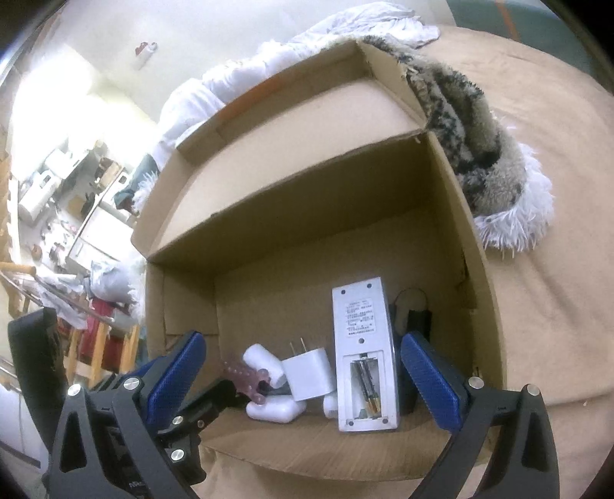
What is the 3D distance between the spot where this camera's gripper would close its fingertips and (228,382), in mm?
66

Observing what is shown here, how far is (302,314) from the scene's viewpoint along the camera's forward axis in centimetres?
23.5

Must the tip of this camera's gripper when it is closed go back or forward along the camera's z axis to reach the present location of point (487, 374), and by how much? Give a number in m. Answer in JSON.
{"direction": "back", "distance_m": 0.037}

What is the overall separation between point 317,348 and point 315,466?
0.119m

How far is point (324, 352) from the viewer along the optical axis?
20.3 cm

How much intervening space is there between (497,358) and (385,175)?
129 millimetres

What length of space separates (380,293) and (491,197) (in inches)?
5.76

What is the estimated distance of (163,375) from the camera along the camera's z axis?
0.229 ft

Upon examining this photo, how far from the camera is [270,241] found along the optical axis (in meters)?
0.230

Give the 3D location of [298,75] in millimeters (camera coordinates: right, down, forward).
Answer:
(-8, -224, 211)

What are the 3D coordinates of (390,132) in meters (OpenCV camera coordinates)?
(0.049, -0.078, 0.115)

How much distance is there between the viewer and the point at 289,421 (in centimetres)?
18.3

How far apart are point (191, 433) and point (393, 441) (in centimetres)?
12.7

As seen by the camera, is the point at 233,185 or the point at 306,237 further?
the point at 306,237

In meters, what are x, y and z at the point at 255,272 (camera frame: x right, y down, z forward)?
(-0.059, 0.007, 0.275)

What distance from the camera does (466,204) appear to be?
0.091m

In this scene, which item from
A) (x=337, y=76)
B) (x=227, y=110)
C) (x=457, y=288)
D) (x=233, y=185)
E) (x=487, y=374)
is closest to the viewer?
(x=487, y=374)

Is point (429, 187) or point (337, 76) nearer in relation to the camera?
point (429, 187)

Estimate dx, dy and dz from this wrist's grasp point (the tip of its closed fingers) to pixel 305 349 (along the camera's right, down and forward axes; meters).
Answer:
(-0.001, 0.046, 0.096)

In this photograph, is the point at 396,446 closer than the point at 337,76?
Yes

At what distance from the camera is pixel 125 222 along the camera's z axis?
2.153 metres

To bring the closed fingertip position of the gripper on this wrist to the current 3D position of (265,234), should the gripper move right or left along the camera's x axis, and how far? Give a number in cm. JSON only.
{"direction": "left", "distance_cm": 3.7}

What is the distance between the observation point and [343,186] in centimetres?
15.4

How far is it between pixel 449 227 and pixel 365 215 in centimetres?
8.1

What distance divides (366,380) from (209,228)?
0.568 feet

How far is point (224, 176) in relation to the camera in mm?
205

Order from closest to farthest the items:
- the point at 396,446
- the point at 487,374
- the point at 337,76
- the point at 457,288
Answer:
1. the point at 487,374
2. the point at 396,446
3. the point at 457,288
4. the point at 337,76
